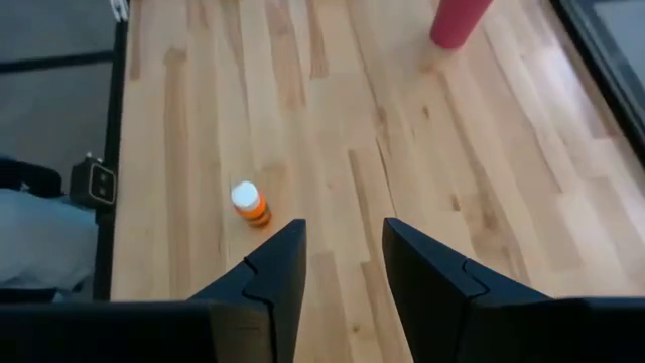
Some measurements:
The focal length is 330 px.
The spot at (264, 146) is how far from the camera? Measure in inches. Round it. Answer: I'd estimate 18 in.
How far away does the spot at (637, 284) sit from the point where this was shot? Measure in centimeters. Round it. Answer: The camera is 40 cm from the spot at (637, 284).
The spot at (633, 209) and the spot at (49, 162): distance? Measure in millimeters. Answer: approx 1812 mm
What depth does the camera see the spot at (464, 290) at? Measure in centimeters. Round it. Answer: 6 cm or so.
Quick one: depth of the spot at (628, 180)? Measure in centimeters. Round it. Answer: Approximately 45 cm.
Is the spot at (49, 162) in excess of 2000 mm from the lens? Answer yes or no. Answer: No
